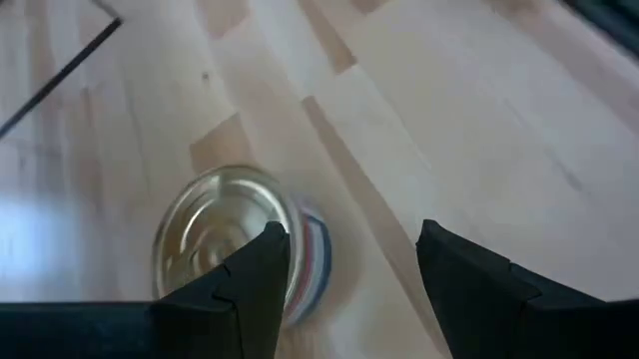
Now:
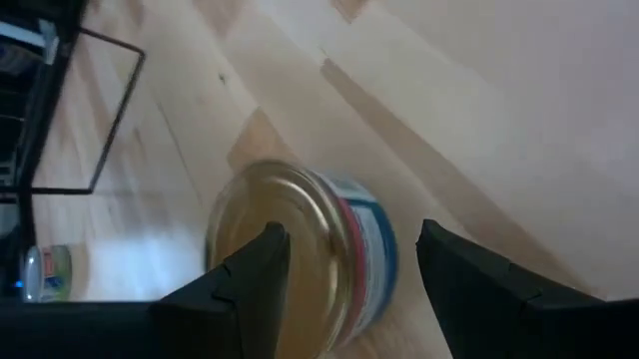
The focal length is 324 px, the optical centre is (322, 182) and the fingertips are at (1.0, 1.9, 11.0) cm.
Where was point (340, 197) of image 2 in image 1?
[302, 213]
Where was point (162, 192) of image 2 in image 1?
[100, 162]
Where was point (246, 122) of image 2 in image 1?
[219, 122]
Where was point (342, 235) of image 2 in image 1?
[300, 244]
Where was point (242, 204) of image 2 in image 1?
[209, 198]
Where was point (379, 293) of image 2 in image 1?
[311, 296]
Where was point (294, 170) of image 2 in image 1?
[271, 180]
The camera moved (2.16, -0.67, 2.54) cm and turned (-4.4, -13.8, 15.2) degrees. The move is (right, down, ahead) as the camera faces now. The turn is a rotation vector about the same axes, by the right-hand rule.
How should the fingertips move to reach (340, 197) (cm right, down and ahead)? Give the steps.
Same point in image 1: (302, 213)
Lens distortion: small
With the camera's turn undone = (302, 213) rotated by (4.4, 13.8, -15.2) degrees = (385, 182)
Parallax in x = 385 - 340 = 45 px
Pixels from centre = 385 - 322 = 63 px
Depth = (focal length * move right - pixels from centre * move ahead) / parallax = (324 * 2.16 - 63 * 2.54) / 45 = (699.84 - 160.02) / 45 = 539.82 / 45 = 12.0 cm
Right of the camera = (x - centre x) * depth / focal length = (340 - 322) * 12.0 / 324 = 0.7 cm
Down from the camera = (y - centre y) * depth / focal length = (197 - 182) * 12.0 / 324 = 0.6 cm
From the fingertips = (right, down, depth) - fingertips = (0.7, 0.6, 12.0) - (1.0, 1.9, 11.0) = (-0.3, -1.3, 1.0) cm
Would closing now pinch that exact spot? maybe
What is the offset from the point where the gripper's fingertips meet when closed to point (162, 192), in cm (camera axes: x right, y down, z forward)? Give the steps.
Same point in image 1: (100, 162)
Lens distortion: small
With the camera's turn undone = (100, 162) rotated by (4.4, 13.8, -15.2) degrees = (198, 184)
Parallax in x = 198 - 162 = 36 px
Pixels from centre = 198 - 322 = -124 px
Depth = (focal length * move right - pixels from centre * move ahead) / parallax = (324 * 2.16 - (-124) * 2.54) / 36 = (699.84 - (-314.96)) / 36 = 1014.8 / 36 = 28.2 cm
Right of the camera = (x - centre x) * depth / focal length = (162 - 322) * 28.2 / 324 = -13.9 cm
Down from the camera = (y - centre y) * depth / focal length = (192 - 182) * 28.2 / 324 = 0.9 cm
From the fingertips = (right, down, depth) - fingertips = (-13.9, 0.9, 28.2) - (1.0, 1.9, 11.0) = (-14.9, -1.0, 17.2) cm
Would closing now pinch that exact spot? no
